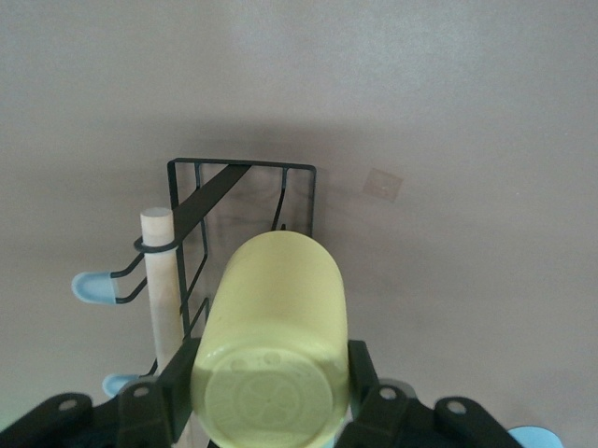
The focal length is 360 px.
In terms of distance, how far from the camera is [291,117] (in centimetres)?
30.4

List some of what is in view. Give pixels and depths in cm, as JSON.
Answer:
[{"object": "yellow cup", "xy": [276, 336], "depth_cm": 11.7}]

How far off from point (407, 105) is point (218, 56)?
159 millimetres

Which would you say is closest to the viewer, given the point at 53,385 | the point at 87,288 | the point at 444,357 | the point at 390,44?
the point at 87,288

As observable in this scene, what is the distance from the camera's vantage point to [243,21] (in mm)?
281

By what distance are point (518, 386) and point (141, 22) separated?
504 millimetres

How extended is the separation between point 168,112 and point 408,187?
0.219 m

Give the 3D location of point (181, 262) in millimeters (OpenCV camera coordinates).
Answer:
(-120, 37, 362)

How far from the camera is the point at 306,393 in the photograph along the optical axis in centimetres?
11.9

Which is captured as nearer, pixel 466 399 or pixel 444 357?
pixel 466 399

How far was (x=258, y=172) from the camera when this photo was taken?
1.059 ft

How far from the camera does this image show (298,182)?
0.324 m

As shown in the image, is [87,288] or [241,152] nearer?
[87,288]

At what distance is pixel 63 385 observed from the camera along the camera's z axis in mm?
445

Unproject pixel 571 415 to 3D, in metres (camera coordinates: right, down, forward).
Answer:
(0.295, 0.208, 0.392)

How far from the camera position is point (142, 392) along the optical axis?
0.112m

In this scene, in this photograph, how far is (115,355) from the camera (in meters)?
0.420

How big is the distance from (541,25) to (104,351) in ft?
1.727
